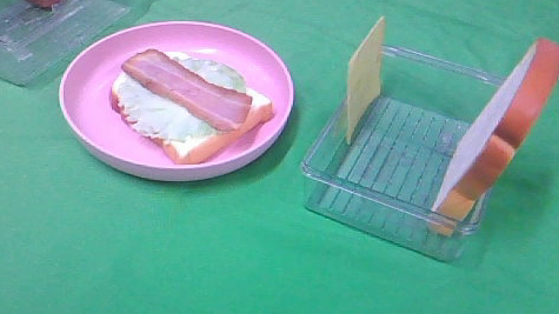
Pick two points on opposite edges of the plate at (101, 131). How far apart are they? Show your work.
Physical size ~ 20.1 cm
Edges: (60, 101), (292, 101)
Size in pixels = 292 - 60 = 232 px
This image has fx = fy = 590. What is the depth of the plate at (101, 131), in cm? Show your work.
Depth = focal length * physical size / size in pixels = 590 * 20.1 / 232 = 51.1 cm
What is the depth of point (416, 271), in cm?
43.4
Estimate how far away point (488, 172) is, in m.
0.399
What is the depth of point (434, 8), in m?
0.683
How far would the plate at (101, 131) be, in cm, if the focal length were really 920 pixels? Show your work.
Depth = focal length * physical size / size in pixels = 920 * 20.1 / 232 = 79.7 cm
